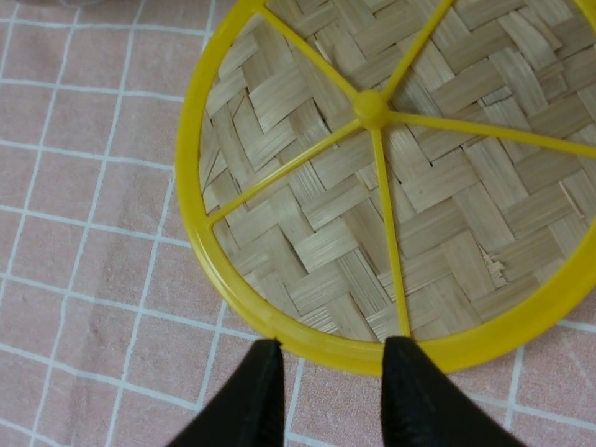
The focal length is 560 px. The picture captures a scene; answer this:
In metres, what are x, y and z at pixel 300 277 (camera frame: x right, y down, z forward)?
(0.001, 0.025, 0.266)

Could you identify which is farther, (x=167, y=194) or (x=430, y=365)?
(x=167, y=194)

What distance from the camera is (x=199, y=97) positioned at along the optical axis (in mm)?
309

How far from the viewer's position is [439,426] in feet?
0.262

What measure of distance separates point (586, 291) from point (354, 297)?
98 millimetres

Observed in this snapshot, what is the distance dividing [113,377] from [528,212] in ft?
0.760

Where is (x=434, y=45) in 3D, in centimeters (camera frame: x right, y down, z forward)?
(6.1, -8.0, 25.4)

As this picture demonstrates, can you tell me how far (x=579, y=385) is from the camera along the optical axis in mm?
235

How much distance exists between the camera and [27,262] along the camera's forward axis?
0.349 m

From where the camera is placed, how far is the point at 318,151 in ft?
0.866

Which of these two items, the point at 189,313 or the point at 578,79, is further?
the point at 189,313

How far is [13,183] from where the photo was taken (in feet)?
1.198

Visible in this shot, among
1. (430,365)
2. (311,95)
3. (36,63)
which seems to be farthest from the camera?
(36,63)

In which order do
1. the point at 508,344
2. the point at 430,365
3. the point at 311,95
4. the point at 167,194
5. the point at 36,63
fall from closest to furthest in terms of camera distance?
1. the point at 430,365
2. the point at 508,344
3. the point at 311,95
4. the point at 167,194
5. the point at 36,63

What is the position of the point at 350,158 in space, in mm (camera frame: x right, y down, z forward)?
(24, -30, 258)

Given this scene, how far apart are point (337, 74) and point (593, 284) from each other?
0.145 meters

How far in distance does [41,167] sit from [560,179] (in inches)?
11.77

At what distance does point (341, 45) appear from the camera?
271 millimetres

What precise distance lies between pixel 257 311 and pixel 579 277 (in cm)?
14.5

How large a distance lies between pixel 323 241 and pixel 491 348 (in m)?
0.087

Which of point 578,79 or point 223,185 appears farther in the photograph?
point 223,185

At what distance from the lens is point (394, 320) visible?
250 millimetres

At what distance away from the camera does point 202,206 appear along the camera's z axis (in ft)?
0.969
